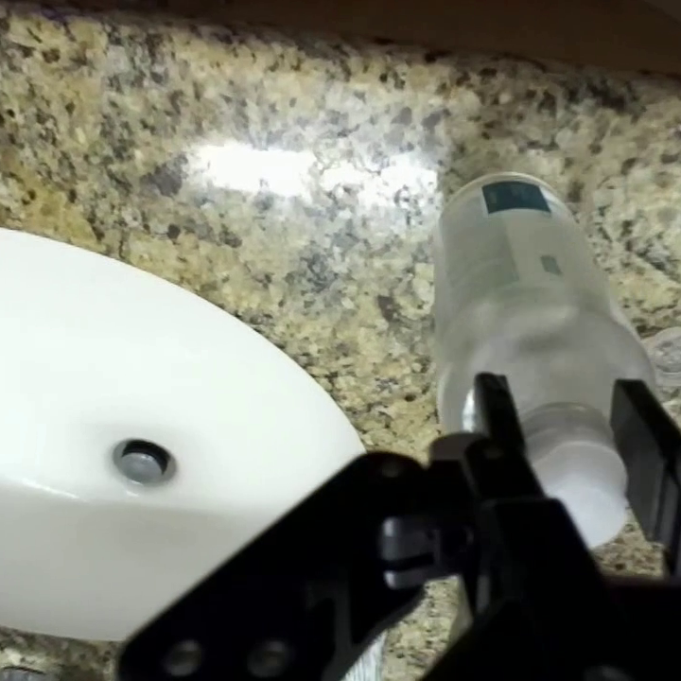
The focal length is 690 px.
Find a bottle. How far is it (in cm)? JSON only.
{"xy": [533, 327], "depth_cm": 19.2}
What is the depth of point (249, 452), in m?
0.41
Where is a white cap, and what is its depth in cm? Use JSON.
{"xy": [567, 431], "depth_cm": 16.0}
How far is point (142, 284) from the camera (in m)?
0.34
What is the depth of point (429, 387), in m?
0.37
